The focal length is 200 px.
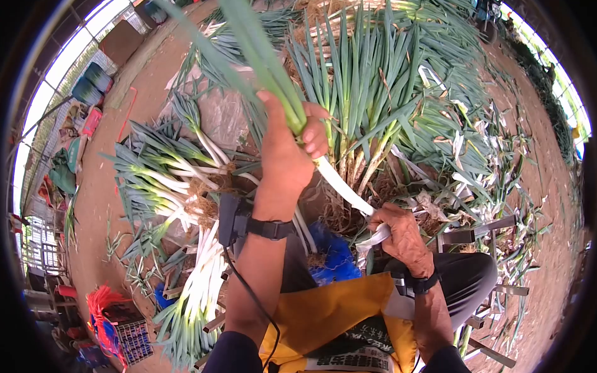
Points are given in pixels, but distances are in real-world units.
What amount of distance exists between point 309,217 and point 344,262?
0.240 metres

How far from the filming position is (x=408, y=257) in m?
0.288

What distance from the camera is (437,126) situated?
614 mm

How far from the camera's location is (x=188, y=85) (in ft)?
3.602

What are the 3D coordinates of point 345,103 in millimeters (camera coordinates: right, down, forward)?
(186, -330, 704)

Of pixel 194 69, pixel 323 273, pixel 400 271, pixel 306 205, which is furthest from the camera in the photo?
pixel 194 69

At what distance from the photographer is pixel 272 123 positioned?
0.703ft

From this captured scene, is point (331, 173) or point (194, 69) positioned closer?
point (331, 173)

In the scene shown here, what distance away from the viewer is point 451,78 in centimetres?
57.7

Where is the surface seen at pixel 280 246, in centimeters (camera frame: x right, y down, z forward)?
(-2.6, 8.4, 26.2)

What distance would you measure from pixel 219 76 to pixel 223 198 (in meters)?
1.186

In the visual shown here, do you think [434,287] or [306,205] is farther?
[306,205]

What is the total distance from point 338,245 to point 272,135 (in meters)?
0.576

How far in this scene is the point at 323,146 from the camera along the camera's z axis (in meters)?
0.253

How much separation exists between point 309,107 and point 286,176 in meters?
0.092

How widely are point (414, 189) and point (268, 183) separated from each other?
75.4 cm

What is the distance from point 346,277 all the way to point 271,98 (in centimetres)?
65.0

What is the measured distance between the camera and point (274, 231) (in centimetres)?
24.5

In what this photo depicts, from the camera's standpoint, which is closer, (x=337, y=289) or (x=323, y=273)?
(x=337, y=289)

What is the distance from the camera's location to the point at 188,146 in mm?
889

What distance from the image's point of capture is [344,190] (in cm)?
30.8

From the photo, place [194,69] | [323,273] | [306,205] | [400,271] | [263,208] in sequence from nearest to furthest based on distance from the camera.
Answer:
[263,208]
[400,271]
[323,273]
[306,205]
[194,69]

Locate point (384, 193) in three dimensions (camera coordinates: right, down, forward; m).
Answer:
(0.372, 0.031, 0.786)
